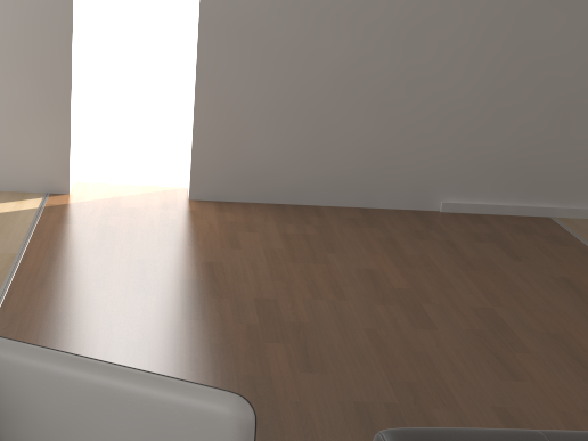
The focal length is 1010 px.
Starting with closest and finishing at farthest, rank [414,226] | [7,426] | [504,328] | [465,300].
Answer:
[7,426] < [504,328] < [465,300] < [414,226]

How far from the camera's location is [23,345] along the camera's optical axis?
212 cm

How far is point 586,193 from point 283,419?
347 cm

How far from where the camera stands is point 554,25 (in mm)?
5901

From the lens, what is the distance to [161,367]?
364 centimetres

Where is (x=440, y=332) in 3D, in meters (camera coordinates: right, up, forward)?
(0.60, -0.46, 4.23)

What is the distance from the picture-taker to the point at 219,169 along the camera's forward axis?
5898 mm

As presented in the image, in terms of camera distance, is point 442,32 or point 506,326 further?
point 442,32

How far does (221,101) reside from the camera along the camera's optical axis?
19.0 ft

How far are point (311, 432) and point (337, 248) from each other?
2030 millimetres

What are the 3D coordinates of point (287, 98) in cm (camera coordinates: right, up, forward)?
(-4, 70, 583)

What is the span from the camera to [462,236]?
5645 mm

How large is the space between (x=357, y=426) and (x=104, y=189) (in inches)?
122

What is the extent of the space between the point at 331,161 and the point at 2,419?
157 inches

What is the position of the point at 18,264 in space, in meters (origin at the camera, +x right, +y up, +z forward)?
(-1.27, -0.21, 4.57)

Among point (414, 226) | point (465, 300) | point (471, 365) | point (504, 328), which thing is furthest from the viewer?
point (414, 226)

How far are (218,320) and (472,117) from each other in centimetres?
251

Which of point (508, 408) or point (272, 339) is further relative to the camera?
point (272, 339)

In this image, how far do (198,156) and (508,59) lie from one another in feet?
6.09

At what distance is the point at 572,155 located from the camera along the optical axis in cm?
613

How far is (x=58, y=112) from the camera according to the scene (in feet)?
18.7

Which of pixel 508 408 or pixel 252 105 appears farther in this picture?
pixel 252 105

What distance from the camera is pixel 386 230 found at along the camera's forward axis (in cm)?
563
